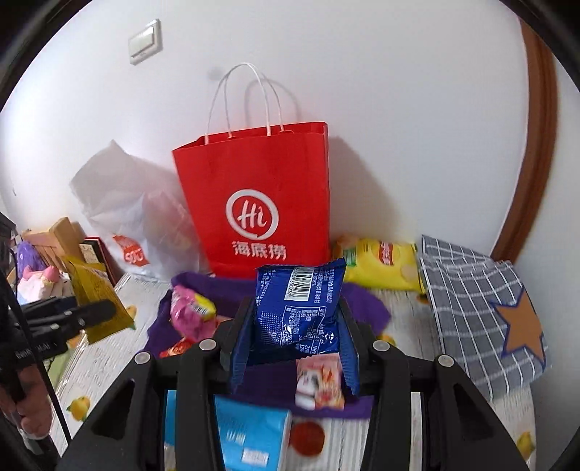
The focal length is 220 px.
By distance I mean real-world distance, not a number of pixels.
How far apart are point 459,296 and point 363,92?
0.389 meters

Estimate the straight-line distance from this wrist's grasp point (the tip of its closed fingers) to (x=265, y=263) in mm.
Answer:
260

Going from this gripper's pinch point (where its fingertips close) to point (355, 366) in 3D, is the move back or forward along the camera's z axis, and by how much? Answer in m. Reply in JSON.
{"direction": "back", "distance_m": 0.060}

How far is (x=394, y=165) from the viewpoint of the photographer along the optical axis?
13.89 inches

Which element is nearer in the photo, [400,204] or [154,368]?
[154,368]

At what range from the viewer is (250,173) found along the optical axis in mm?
281

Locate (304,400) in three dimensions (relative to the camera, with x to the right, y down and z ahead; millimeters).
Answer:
(10, 170, 202)

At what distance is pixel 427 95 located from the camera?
259 mm

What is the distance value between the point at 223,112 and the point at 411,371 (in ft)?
1.385

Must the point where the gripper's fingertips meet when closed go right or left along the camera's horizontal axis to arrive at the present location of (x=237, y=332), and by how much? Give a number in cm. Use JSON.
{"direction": "left", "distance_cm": 2.5}

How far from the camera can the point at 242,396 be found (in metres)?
0.244

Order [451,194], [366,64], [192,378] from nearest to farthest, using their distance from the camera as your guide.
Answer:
[192,378]
[366,64]
[451,194]

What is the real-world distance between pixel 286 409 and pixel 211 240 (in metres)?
0.291

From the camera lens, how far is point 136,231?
1.064 feet

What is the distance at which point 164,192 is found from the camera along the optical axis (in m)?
0.367

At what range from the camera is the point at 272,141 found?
247mm

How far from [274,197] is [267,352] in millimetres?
232

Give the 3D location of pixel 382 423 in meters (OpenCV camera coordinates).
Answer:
(0.023, 0.047, 0.041)

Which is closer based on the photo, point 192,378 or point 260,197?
point 192,378

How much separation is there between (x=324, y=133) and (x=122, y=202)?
0.342 metres

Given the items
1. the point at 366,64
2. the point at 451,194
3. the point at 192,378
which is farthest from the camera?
the point at 451,194

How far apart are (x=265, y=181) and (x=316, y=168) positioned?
0.071 m

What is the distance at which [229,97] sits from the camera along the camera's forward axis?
1.017 feet

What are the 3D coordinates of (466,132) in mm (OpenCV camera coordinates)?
(315, -210, 278)

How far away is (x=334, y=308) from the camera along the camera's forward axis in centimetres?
10.3

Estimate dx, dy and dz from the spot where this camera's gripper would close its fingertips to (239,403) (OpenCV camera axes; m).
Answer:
(-0.063, 0.136, 0.066)

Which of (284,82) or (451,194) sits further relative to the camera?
(451,194)
